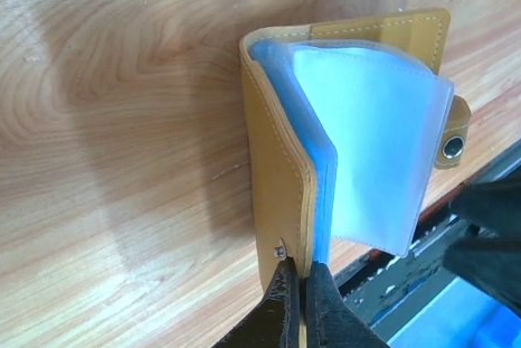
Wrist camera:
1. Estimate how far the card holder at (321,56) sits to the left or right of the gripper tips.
0.005m to the right
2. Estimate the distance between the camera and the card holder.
approx. 0.160m
